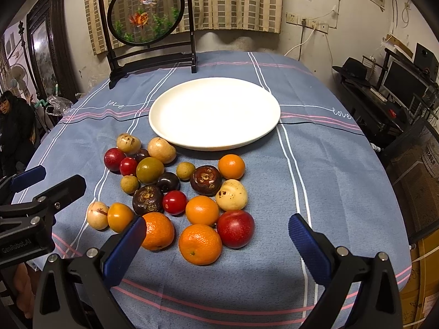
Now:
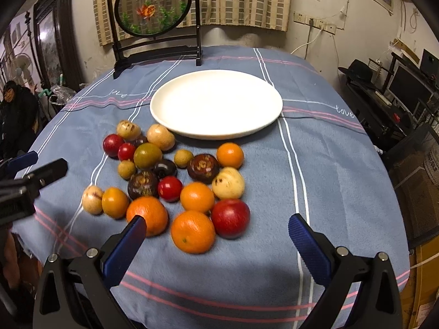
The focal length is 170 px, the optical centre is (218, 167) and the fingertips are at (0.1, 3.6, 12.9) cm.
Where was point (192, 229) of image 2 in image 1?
[199, 241]
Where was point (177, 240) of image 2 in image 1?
[185, 253]
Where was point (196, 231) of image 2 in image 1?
[203, 243]
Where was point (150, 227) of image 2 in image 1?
[158, 242]
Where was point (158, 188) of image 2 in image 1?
[163, 203]
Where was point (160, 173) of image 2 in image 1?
[164, 187]
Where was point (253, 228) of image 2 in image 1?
[257, 236]
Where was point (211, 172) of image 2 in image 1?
[214, 184]
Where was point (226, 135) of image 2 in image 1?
[227, 146]
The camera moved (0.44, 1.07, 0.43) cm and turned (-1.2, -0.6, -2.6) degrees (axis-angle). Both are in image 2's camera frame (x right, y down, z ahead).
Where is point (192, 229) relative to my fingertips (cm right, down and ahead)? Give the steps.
In image 1: (199, 241)
Lens distortion: small
With the camera's turn undone = (199, 241) rotated by (1.2, 0.6, 2.6) degrees = (198, 236)
Parallax in y = 236 − 229 = 7 px, too small to triangulate
Depth by eye ≈ 14.6 cm
Right of the camera ≈ -2.4 cm
Down from the camera ≈ 5.6 cm
Offset = (right, down, depth) − fingertips = (-2.4, 5.6, 14.6) − (0.1, 3.6, 12.9) = (-2.5, 2.0, 1.7) cm
Would the fingertips close on that exact spot? no
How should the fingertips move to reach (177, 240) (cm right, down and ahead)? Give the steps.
In image 1: (185, 253)
Lens distortion: too large to triangulate
Depth by eye ≈ 14.9 cm
Right of the camera ≈ -4.0 cm
Down from the camera ≈ 7.0 cm
Offset = (right, down, depth) − fingertips = (-4.0, 7.0, 14.9) − (0.1, 3.6, 12.9) = (-4.1, 3.4, 2.0) cm
Would the fingertips close on that exact spot? no
